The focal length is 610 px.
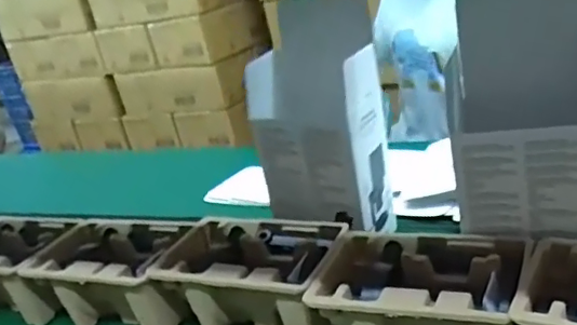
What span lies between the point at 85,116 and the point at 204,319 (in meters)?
1.891

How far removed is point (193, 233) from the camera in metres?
0.829

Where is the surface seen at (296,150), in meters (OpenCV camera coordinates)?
(0.011, -0.016, 0.824)

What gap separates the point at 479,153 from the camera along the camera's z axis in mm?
648

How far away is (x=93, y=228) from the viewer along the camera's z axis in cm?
94.5

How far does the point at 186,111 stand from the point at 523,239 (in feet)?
6.036

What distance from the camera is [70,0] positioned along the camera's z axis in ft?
7.849

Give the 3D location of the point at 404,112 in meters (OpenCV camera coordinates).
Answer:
(0.312, -0.134, 1.617)

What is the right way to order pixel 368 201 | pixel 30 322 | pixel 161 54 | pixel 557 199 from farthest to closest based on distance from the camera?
1. pixel 161 54
2. pixel 30 322
3. pixel 368 201
4. pixel 557 199

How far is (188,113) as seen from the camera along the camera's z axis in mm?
2363

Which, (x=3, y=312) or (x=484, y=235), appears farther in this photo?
(x=3, y=312)

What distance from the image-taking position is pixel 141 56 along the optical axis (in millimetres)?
2303

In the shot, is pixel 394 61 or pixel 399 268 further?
pixel 394 61

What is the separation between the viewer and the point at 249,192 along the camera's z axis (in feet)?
3.990

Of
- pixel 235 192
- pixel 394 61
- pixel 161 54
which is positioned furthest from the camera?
pixel 161 54

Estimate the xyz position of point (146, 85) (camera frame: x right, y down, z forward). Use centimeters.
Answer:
(-52.1, -28.1, 230.4)

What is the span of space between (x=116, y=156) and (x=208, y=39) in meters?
0.545

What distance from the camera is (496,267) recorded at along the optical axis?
24.77 inches

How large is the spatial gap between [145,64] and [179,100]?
18.6 centimetres

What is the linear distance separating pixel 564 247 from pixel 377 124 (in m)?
0.324

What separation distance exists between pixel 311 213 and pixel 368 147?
121 mm

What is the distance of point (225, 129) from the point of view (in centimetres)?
232.1
